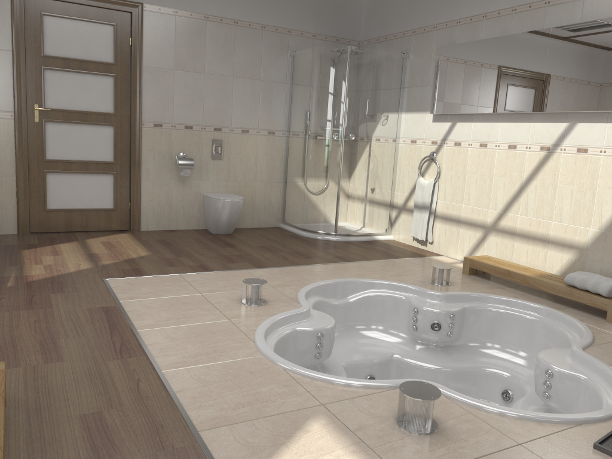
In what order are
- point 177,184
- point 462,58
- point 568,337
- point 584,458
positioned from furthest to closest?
point 177,184, point 462,58, point 568,337, point 584,458

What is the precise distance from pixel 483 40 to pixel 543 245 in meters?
1.75

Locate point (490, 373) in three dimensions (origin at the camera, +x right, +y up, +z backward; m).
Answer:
(1.20, -0.93, -3.44)

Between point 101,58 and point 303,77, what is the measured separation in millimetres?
1941

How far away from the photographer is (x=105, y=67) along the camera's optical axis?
15.9 feet

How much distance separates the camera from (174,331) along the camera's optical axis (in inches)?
105

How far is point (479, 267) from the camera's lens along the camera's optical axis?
13.6 feet

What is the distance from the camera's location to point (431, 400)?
1.84 metres

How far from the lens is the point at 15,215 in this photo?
15.4 feet

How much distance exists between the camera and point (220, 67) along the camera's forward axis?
5.34 metres

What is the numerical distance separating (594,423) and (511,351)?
156cm

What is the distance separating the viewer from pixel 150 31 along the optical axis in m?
4.96

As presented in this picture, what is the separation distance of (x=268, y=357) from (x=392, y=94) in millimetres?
3684

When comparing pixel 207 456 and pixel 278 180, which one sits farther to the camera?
pixel 278 180

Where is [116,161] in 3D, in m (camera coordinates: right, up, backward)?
(-1.80, 0.65, -5.04)

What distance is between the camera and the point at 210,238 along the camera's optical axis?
16.7 feet

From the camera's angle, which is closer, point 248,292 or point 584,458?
point 584,458

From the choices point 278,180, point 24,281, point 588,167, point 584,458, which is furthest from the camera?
point 278,180

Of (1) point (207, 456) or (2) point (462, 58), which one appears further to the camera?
(2) point (462, 58)

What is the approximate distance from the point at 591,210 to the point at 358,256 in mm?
1871

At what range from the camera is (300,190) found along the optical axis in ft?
18.3

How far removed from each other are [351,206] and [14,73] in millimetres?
3251

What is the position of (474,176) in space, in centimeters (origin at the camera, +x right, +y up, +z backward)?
(147, 46, -461)
